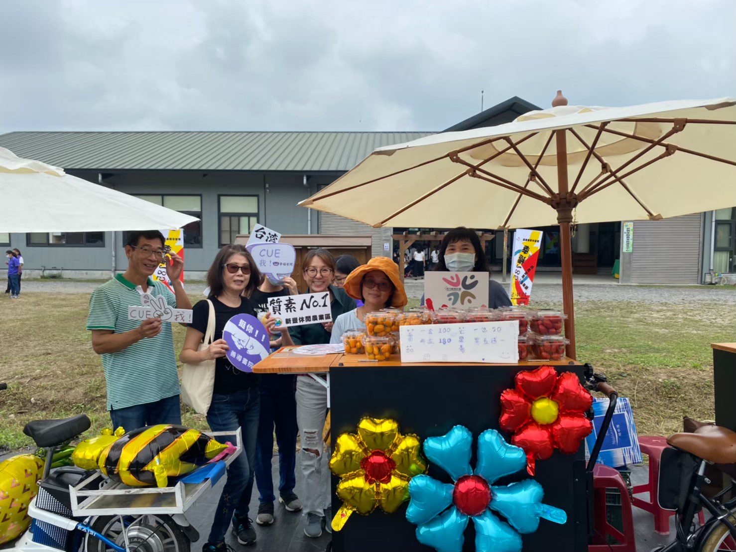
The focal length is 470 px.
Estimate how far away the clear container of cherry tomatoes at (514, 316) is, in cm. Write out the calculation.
Edge pixels: (498, 318), (530, 318)
Physical size ≈ 15.5 cm
Size in pixels = 530 - 498 = 32 px
Distance from the camera = focal length · physical size / size in pixels = 470 · 15.5 / 32 = 227.7 cm
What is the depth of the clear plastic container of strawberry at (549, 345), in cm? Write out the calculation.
Edge pixels: (531, 339), (568, 342)
Physical size ≈ 17.8 cm
Size in pixels = √((568 - 531)² + (342 - 339)²) = 37 px
Distance from the camera = focal length · physical size / size in pixels = 470 · 17.8 / 37 = 226.1 cm
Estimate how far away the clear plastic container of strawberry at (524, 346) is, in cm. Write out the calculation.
Edge pixels: (525, 335), (525, 360)
Physical size ≈ 12.0 cm
Size in pixels = 360 - 335 = 25 px
Distance from the camera = focal length · physical size / size in pixels = 470 · 12.0 / 25 = 225.6 cm
